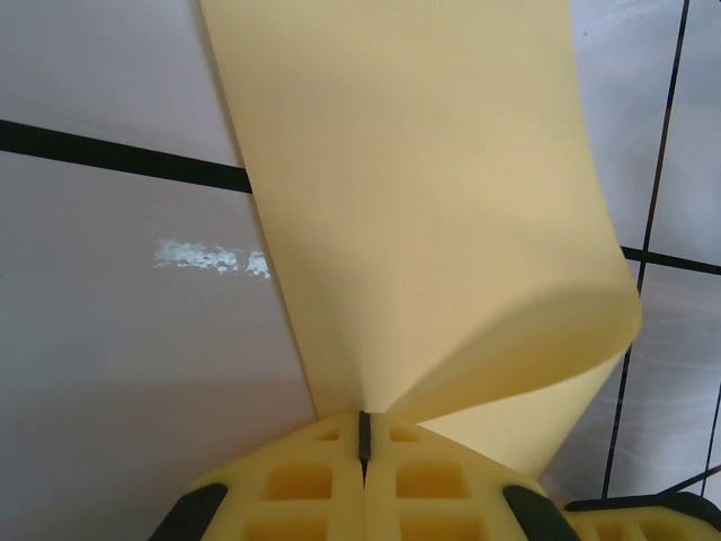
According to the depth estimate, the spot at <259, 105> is 8 cm from the camera.
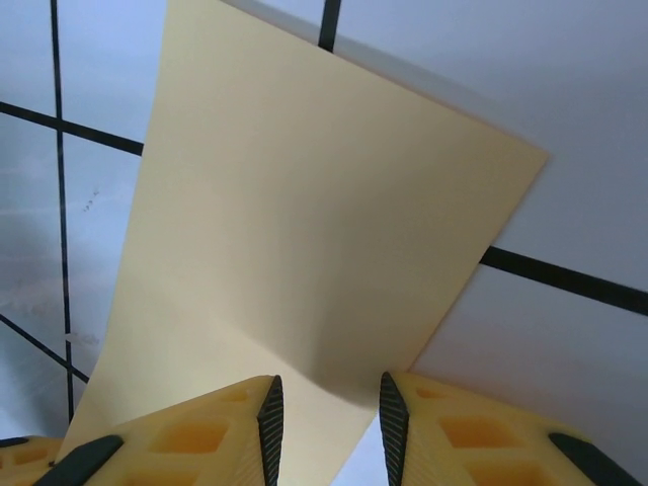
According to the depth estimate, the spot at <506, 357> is 8 cm from the camera.
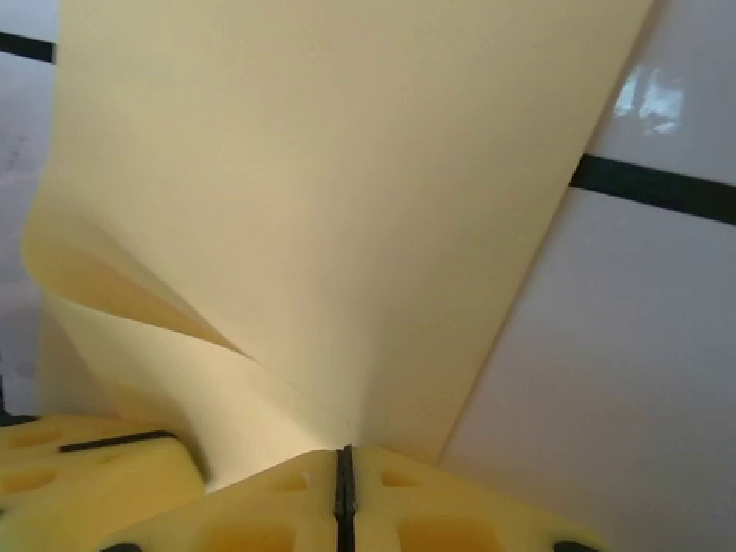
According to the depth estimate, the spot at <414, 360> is 9 cm from the camera.
